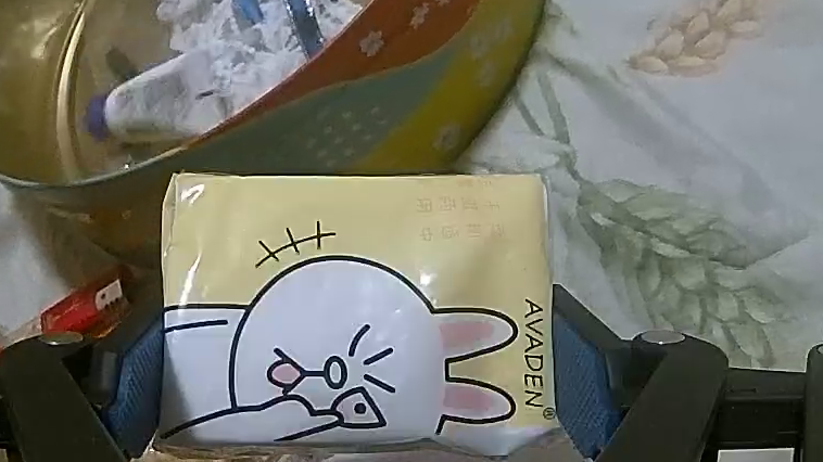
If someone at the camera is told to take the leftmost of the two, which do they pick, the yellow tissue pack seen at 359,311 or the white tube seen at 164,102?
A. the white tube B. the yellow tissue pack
A.
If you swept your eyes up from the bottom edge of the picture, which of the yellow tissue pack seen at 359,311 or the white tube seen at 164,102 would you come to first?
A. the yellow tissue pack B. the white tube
A.
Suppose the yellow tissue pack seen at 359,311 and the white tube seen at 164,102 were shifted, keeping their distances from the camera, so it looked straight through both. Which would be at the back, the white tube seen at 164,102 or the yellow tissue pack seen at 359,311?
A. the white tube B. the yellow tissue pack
A.
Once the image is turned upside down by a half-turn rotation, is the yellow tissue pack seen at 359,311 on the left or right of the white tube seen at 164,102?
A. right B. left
B.
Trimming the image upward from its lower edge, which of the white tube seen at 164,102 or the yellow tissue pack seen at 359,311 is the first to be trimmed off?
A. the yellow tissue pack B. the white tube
A.
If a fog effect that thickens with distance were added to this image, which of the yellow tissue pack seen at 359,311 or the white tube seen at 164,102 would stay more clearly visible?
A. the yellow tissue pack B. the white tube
A.
